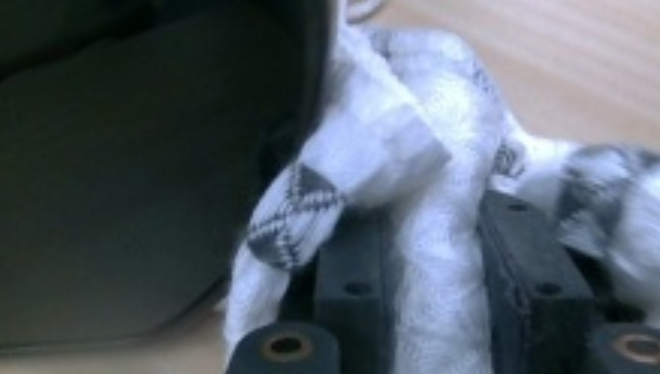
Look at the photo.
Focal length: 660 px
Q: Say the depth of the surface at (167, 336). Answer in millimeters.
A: 129 mm.
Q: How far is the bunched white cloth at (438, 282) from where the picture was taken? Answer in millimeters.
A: 85 mm.
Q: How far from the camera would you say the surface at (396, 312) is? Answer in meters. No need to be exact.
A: 0.08 m.
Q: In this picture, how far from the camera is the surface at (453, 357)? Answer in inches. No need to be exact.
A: 3 in.
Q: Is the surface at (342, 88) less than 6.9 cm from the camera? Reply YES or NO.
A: NO.
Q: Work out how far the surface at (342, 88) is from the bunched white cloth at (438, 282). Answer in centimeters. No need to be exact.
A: 3 cm.
